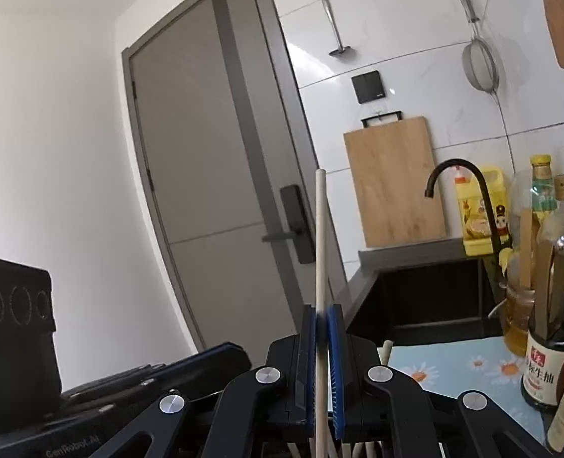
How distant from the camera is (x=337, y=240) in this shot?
3.299ft

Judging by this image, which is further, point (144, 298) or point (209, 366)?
point (144, 298)

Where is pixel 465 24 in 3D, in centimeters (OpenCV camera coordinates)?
(50.9, -60.4, 63.6)

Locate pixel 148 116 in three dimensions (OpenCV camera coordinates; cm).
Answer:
(-64.9, -53.5, 132.7)

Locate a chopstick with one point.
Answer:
(320, 255)

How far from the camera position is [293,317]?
3.900 ft

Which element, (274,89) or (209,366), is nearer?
(209,366)

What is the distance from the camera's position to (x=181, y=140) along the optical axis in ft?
4.132

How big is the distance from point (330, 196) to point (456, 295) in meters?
0.492

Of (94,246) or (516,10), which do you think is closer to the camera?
(516,10)

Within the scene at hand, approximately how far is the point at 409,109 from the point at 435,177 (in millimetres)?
281

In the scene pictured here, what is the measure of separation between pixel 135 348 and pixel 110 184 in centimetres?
79.7

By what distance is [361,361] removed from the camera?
0.084 metres

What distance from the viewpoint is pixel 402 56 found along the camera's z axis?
0.759 m

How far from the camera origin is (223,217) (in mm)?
1238

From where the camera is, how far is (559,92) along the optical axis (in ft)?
0.898

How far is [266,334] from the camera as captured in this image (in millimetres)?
1281

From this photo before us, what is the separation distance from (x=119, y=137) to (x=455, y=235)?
156.2 cm
